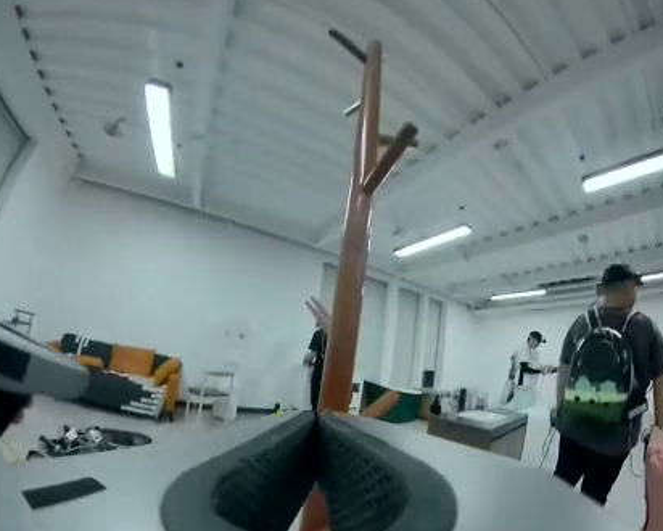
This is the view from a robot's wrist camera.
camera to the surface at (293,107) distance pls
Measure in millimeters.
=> ~2175 millimeters.
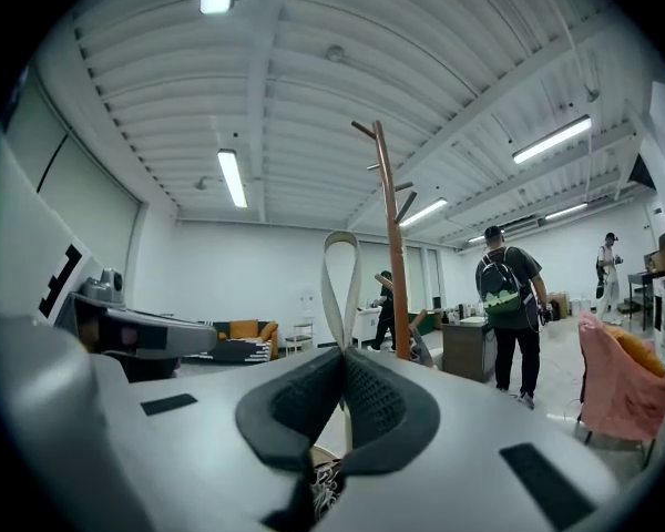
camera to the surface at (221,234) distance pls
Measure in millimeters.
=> ~3799 millimeters.
